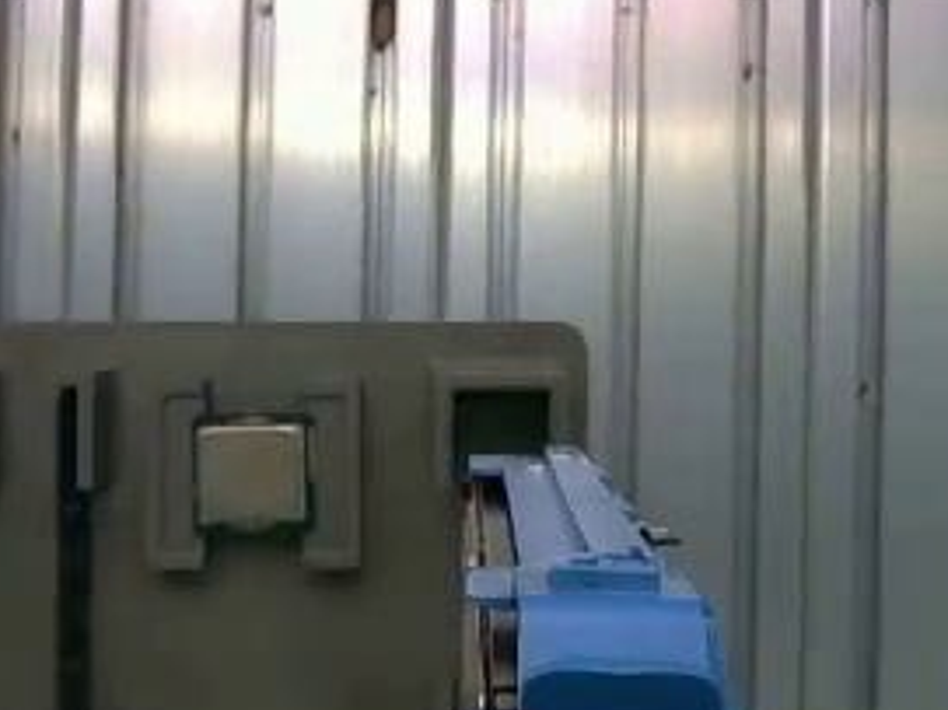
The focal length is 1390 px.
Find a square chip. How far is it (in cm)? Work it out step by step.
Pixel: (250, 480)
Opposite edges: (197, 477), (309, 477)
Size in pixels = 309 − 197 = 112 px
Physical size ≈ 3.4 cm
Depth = focal length × physical size ÷ size in pixels = 1390 × 3.4 ÷ 112 = 42.2 cm
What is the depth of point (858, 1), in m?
0.45
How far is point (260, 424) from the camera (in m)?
0.42
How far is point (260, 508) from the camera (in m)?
0.42
